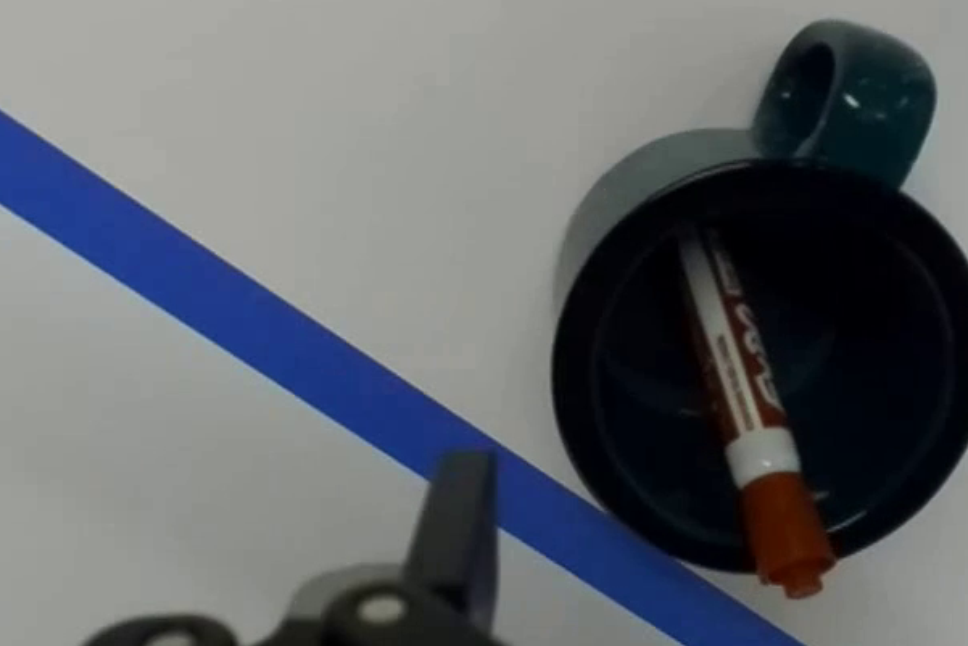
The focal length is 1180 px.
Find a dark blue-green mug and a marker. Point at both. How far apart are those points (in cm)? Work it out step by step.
Dark blue-green mug: at (860, 281), depth ≈ 31.4 cm
Marker: at (781, 522), depth ≈ 27.6 cm
Offset across the image ≈ 6.5 cm
Depth offset = 31.4 - 27.6 = 3.8 cm
Straight-line distance = √(offset across the image² + depth offset²) = √(6.5² + 3.8²) = 7.5 cm
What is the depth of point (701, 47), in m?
0.334
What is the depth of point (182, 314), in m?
0.350
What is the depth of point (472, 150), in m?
0.339
